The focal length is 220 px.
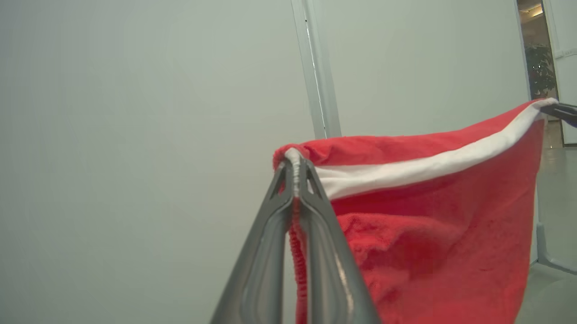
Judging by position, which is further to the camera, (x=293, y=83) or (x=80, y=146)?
(x=293, y=83)

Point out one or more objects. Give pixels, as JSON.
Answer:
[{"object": "garment", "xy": [441, 234]}, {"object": "white band", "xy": [428, 167]}]

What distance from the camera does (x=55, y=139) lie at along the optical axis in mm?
371

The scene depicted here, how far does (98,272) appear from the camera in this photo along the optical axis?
38.8 centimetres

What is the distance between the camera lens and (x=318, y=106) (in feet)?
1.79

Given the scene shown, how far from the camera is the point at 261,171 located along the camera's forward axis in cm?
49.3

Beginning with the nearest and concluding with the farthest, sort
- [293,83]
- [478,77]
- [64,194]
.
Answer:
[64,194]
[293,83]
[478,77]

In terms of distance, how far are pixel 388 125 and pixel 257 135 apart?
365 millimetres

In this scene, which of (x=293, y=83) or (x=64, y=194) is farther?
(x=293, y=83)

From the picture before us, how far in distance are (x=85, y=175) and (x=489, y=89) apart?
1.16m

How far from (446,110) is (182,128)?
75.2 centimetres

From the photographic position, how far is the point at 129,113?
1.359ft

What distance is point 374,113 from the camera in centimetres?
59.7

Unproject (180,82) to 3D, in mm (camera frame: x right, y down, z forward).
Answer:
(-221, -146, 447)

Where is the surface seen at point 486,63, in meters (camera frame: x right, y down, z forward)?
(0.692, -0.318, 0.750)

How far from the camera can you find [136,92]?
420mm

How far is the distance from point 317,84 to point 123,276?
577 millimetres

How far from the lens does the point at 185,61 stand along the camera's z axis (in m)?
0.45
